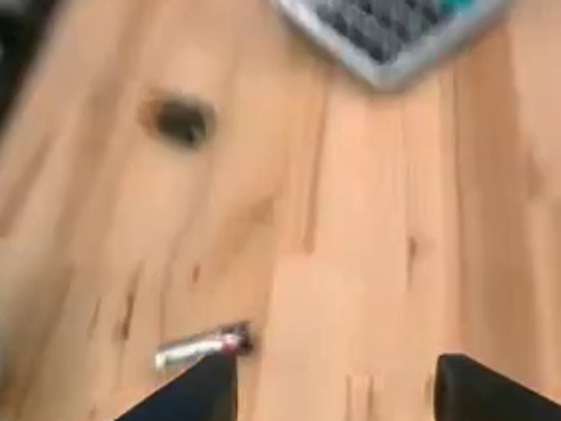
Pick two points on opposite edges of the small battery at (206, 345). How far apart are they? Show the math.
Real size ≈ 5.1 cm
Opposite edges: (154, 357), (251, 336)
Size in the image = √((251 − 154)² + (357 − 336)²) = 99 px
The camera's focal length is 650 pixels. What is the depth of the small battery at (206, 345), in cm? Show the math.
Depth = focal length × real size ÷ size in the image = 650 × 5.1 ÷ 99 = 33.5 cm
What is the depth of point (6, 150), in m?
0.468
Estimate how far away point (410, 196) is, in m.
0.354
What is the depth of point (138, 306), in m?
0.361
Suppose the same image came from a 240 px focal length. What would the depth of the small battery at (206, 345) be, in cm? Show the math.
Depth = focal length × real size ÷ size in the image = 240 × 5.1 ÷ 99 = 12.4 cm
